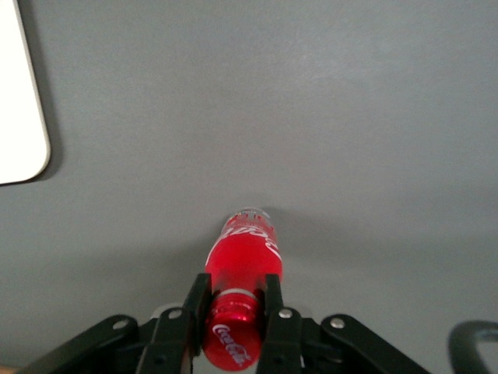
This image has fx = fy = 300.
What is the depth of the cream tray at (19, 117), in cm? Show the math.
Real size ≈ 15.3 cm
Opposite edges: (25, 33), (25, 181)
Apparent size = 181 − 33 = 148 px
Distance = focal length × real size / apparent size = 300 × 15.3 / 148 = 31.0 cm
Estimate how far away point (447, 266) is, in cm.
34.6
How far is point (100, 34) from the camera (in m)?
0.306
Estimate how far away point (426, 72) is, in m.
0.317
